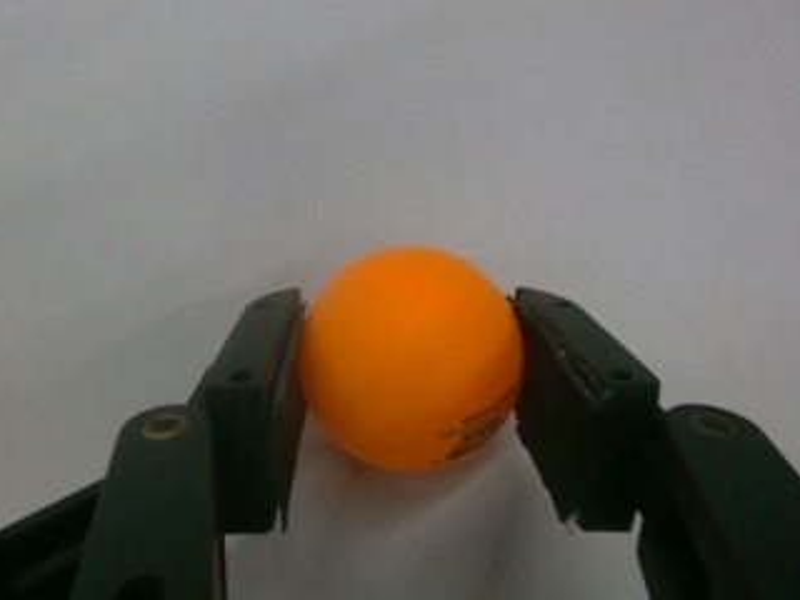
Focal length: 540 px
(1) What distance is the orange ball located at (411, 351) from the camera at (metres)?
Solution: Estimated at 0.073 metres.
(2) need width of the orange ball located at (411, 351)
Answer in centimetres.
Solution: The orange ball located at (411, 351): about 3.3 centimetres.
